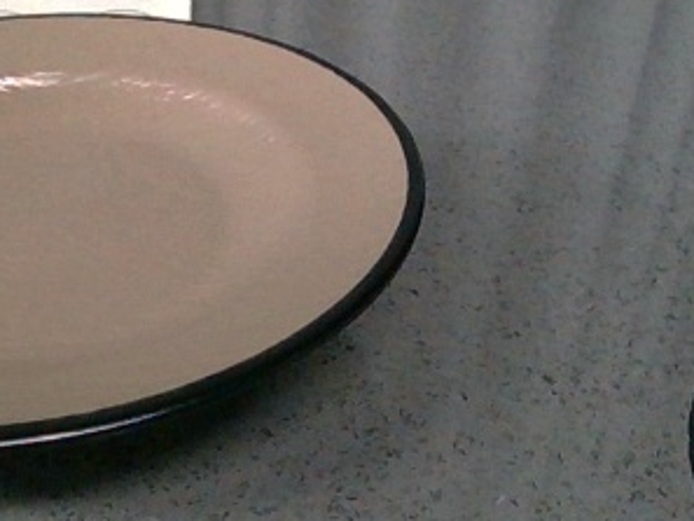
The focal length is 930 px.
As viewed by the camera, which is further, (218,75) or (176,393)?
(218,75)

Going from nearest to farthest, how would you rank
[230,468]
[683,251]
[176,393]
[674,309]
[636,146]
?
[176,393] < [230,468] < [674,309] < [683,251] < [636,146]

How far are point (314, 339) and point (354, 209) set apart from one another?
0.199 feet

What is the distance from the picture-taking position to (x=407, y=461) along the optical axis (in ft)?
0.774

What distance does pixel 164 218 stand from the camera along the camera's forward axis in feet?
0.927

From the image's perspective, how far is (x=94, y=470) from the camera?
0.724 feet

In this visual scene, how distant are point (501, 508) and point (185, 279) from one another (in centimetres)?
10.2

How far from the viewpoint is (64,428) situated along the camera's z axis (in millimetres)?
169

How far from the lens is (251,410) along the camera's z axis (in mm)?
244

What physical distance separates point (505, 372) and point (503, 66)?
236 mm

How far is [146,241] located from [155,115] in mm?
63

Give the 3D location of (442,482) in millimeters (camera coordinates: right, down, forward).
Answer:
(22, 53, 231)

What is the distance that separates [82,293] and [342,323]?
0.091 m

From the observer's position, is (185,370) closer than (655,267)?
Yes

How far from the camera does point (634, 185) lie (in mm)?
371

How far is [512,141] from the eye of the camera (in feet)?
1.301

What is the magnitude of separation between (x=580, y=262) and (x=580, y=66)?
18.3 centimetres

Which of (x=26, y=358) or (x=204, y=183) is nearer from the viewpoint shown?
(x=26, y=358)

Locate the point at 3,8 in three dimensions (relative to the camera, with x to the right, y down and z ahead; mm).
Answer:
(-191, -141, 491)

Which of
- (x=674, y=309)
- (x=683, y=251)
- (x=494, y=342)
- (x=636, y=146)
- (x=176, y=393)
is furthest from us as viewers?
(x=636, y=146)

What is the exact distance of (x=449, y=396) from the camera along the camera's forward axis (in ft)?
0.846

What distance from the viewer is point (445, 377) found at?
0.264m

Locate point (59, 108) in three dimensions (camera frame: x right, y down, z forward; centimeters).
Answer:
(-10.3, -5.4, 32.0)
